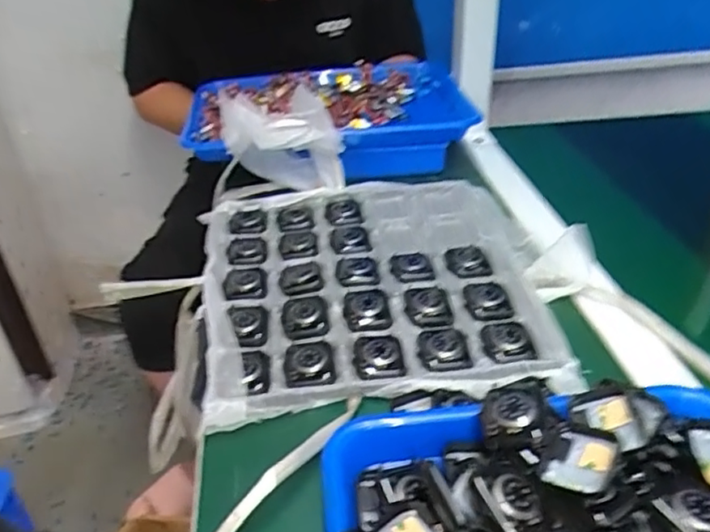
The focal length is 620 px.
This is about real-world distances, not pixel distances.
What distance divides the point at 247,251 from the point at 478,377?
0.848ft

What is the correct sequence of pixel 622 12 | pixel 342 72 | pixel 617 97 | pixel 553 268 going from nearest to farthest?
pixel 553 268 < pixel 342 72 < pixel 622 12 < pixel 617 97

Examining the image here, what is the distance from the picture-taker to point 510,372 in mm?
431

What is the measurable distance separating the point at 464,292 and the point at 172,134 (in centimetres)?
84.9

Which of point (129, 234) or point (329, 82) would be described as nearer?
point (329, 82)

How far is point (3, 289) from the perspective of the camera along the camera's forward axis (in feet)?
4.125

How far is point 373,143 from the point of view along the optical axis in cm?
67.4

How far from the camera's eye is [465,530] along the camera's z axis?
0.990ft

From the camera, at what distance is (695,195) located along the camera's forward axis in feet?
3.039

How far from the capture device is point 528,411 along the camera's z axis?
35.7cm

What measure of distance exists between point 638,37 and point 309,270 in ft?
4.237

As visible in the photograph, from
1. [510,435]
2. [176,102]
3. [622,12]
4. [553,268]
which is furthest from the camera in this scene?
[622,12]

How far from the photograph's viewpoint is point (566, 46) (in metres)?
1.378

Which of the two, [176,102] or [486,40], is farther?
[176,102]

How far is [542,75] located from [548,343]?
3.449 ft

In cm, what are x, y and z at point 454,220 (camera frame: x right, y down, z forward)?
(9.7, -4.4, 59.8)

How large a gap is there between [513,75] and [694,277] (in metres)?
0.579

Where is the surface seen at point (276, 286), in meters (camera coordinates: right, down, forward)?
(-0.068, 0.018, 0.534)

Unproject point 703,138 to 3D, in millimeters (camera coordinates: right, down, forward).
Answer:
(486, -178, 859)

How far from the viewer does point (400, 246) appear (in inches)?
22.63

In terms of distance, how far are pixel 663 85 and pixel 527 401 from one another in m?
1.420

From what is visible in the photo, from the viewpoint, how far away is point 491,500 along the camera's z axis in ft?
1.055

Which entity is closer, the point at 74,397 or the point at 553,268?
the point at 553,268
